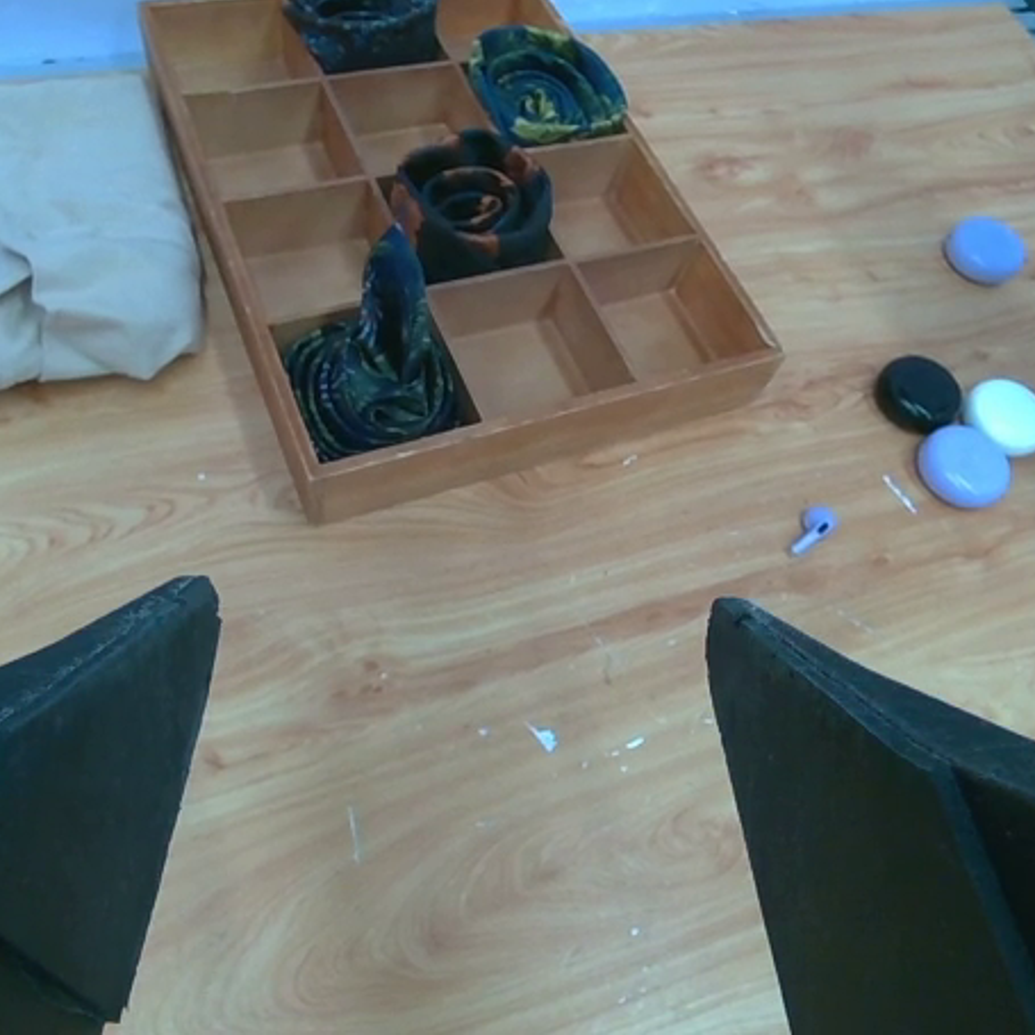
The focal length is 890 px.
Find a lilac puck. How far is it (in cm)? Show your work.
Position in the image: (963, 467)
Opposite edges: (930, 434), (997, 502)
Apparent span = sqrt((997 - 930)^2 + (502 - 434)^2) = 95 px
Real span ≈ 5.1 cm
Depth = focal length * real span / apparent span = 890 * 5.1 / 95 = 47.8 cm
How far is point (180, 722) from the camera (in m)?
0.132
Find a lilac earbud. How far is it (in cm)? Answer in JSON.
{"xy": [817, 522], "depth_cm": 46.7}
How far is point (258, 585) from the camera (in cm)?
41.5
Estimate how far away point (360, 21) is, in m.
0.507
